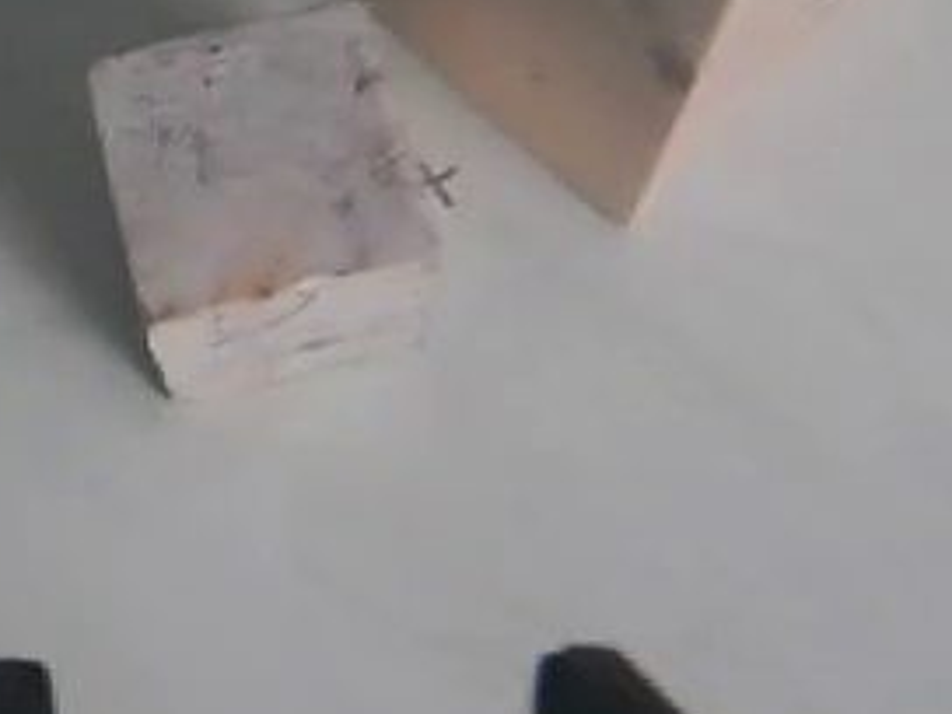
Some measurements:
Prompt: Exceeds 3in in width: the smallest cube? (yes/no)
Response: no

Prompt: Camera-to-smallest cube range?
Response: 8.8in

